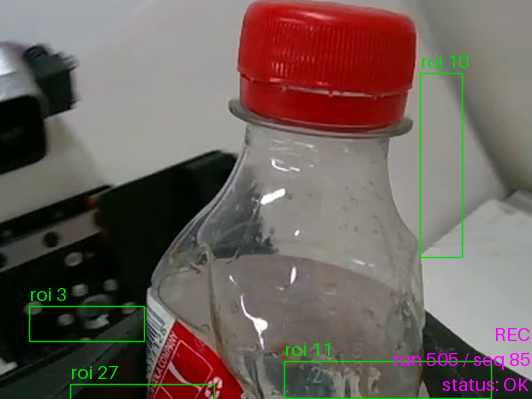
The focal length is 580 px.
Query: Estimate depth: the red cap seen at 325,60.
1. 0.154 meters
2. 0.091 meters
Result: 2
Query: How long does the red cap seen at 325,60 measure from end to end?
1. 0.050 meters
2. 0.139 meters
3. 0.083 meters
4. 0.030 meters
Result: 4
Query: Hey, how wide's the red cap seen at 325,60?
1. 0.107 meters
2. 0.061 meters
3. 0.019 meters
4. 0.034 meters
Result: 3
